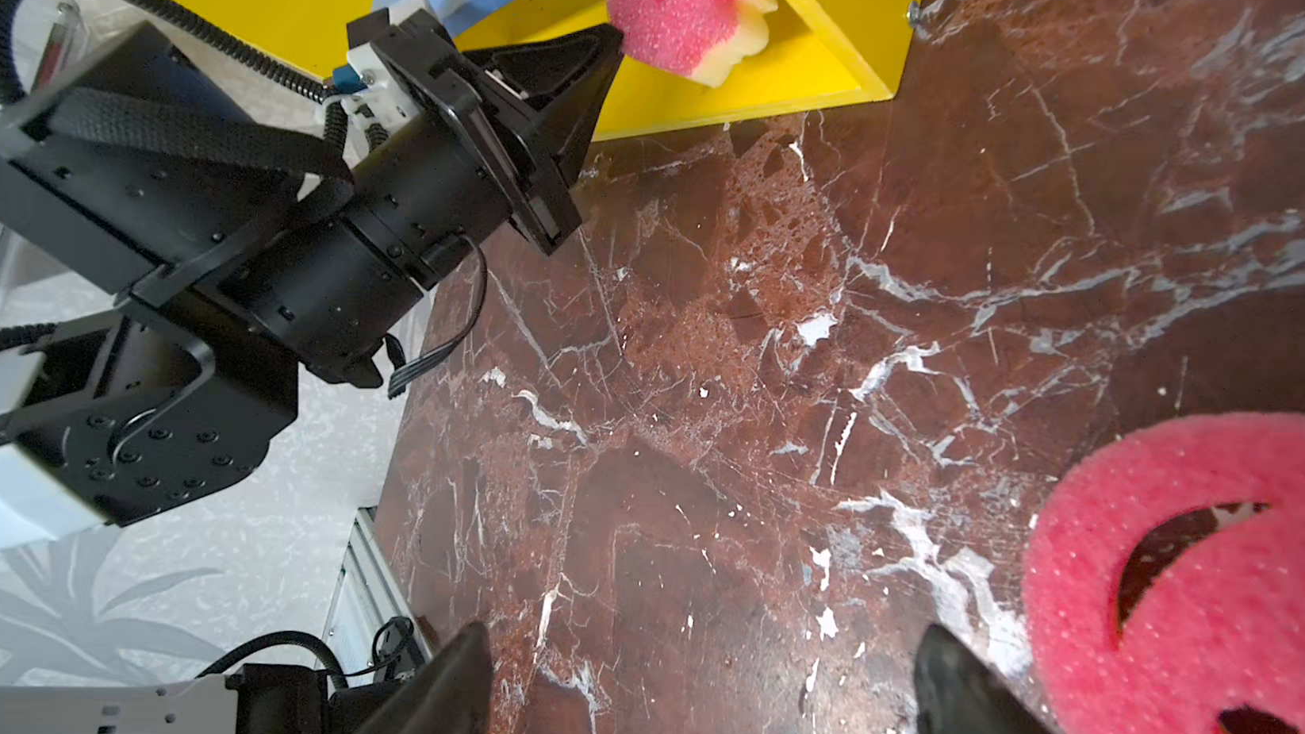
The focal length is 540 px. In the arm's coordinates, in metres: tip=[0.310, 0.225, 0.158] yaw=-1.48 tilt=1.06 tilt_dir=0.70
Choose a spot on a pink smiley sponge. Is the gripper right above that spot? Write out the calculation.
Pink smiley sponge: at (1273, 604)
Where the gripper would land: (980, 589)
Gap right in the picture: about 0.075 m
Gap up in the picture: about 0.003 m
Picture right, in the arm's axes = (cos(yaw), sin(yaw)) = (cos(-1.48), sin(-1.48)) = (0.091, -0.996)
Picture up, in the arm's axes = (-sin(yaw), cos(yaw)) = (0.996, 0.091)
Move = gap right * picture right + gap up * picture up = 0.075 * (0.091, -0.996) + 0.003 * (0.996, 0.091) = (0.010, -0.074) m
New position = tip + move = (0.310, 0.225) + (0.010, -0.074) = (0.320, 0.151) m
Distance to move = sqrt(0.010^2 + (-0.074)^2) = 0.075 m
Lined up (within 0.02 m)? 0.075 >= 0.02, so no
